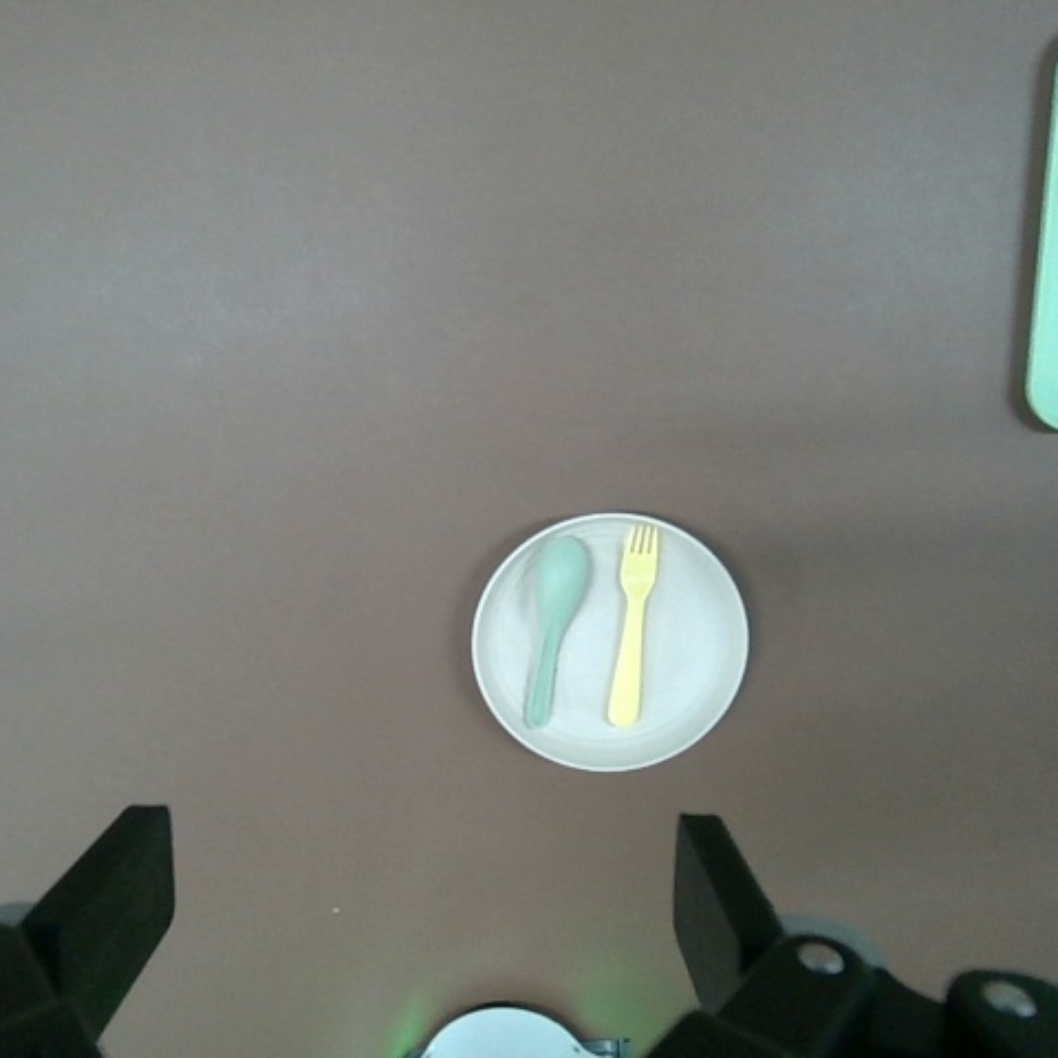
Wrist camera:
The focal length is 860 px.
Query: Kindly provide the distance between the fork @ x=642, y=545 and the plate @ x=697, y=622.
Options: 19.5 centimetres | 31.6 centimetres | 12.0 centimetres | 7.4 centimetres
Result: 7.4 centimetres
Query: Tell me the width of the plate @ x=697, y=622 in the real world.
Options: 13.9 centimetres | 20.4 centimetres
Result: 20.4 centimetres
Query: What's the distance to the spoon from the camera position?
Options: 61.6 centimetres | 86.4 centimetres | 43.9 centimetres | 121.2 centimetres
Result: 61.6 centimetres
